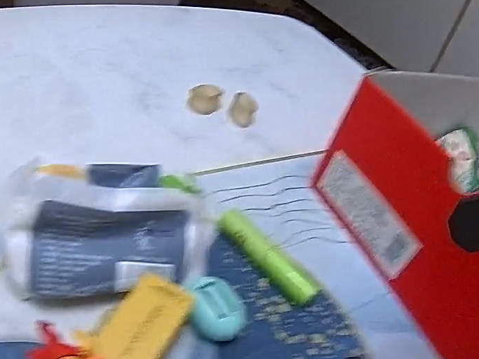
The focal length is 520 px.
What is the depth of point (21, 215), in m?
0.264
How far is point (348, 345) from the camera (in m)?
0.317
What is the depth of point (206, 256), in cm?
34.1
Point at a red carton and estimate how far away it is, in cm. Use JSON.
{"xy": [381, 178], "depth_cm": 34.7}
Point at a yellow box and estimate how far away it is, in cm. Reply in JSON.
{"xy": [141, 328], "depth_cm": 25.5}
